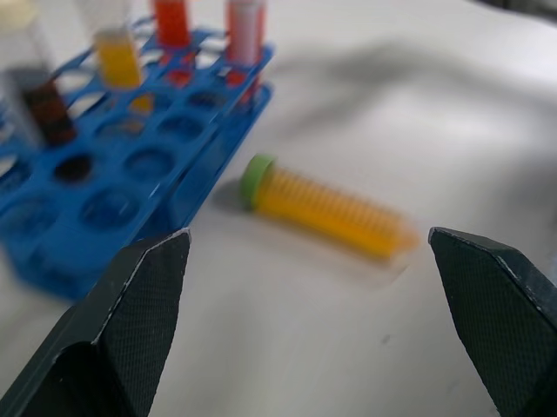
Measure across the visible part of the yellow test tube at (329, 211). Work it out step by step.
Actual size ≈ 2.8 cm
Opposite edges: (320, 232), (338, 191)
Size in pixels = √((338 - 320)² + (232 - 191)²) = 45 px
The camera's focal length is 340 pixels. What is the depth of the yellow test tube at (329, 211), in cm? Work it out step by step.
Distance = focal length × actual size / size in pixels = 340 × 2.8 / 45 = 21.2 cm
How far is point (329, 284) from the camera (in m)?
0.199
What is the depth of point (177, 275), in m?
0.092
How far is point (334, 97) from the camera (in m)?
0.329
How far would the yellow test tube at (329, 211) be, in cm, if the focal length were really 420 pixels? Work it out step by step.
Distance = focal length × actual size / size in pixels = 420 × 2.8 / 45 = 26.1 cm
